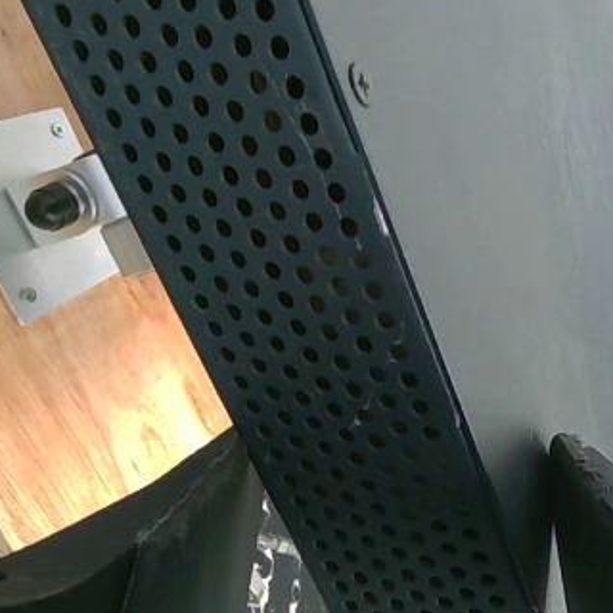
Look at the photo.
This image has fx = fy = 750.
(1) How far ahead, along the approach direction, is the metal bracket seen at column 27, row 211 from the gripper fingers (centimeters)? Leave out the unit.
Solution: 23.0
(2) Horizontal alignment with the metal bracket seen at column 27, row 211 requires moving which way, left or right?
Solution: left
